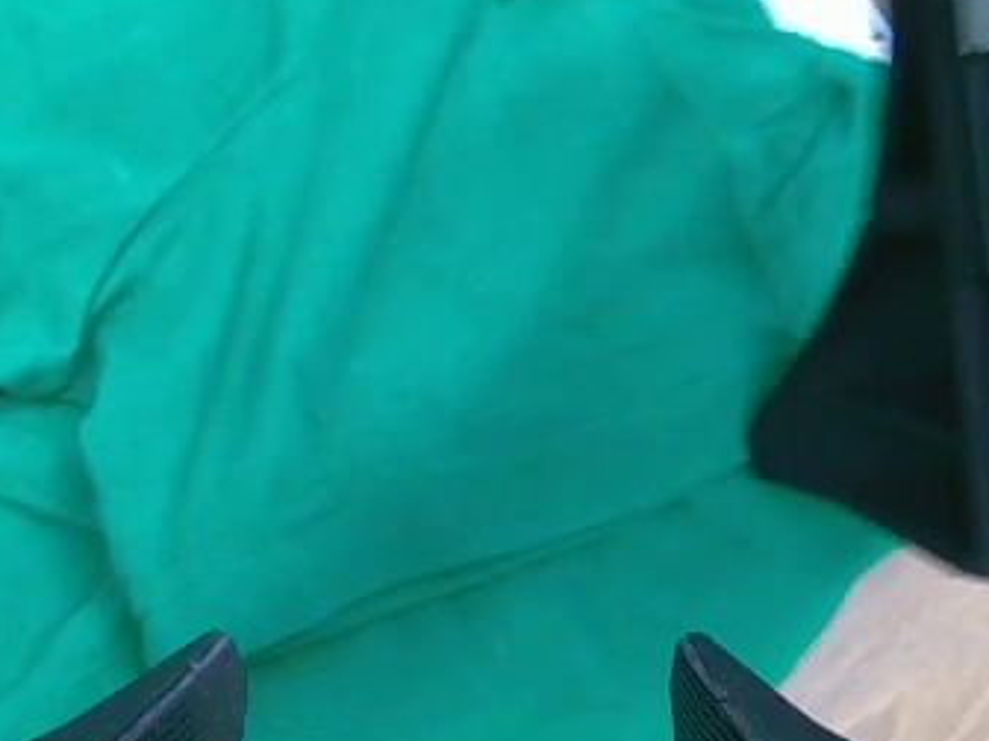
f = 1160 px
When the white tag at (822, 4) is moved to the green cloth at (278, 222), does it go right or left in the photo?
left
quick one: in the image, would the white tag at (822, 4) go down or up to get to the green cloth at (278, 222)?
down
